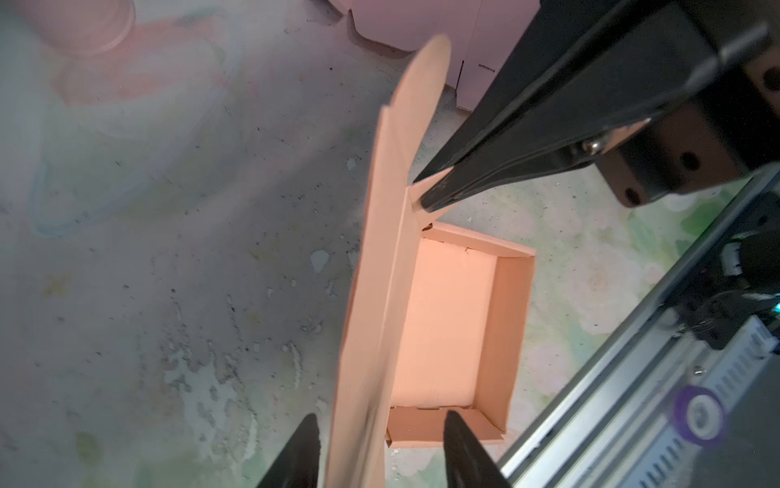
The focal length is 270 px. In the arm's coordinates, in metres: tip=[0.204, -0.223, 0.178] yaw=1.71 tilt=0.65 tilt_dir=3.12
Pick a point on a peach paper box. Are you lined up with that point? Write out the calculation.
Peach paper box: pixel (437, 309)
Where the gripper would land if lowered straight down: (354, 357)
Error right in the picture ≈ 0.073 m
Error up in the picture ≈ 0.041 m
Picture right, in the arm's axes = (cos(yaw), sin(yaw)) = (cos(1.71), sin(1.71)) = (-0.139, 0.990)
Picture up, in the arm's axes = (-sin(yaw), cos(yaw)) = (-0.990, -0.139)
Move = error right * picture right + error up * picture up = 0.073 * (-0.139, 0.990) + 0.041 * (-0.990, -0.139) = (-0.051, 0.067) m
New position = tip + move = (0.204, -0.223) + (-0.051, 0.067) = (0.153, -0.156) m
Length of the move = sqrt((-0.051)^2 + 0.067^2) = 0.084 m
Lined up (within 0.02 m)? 0.084 >= 0.02, so no
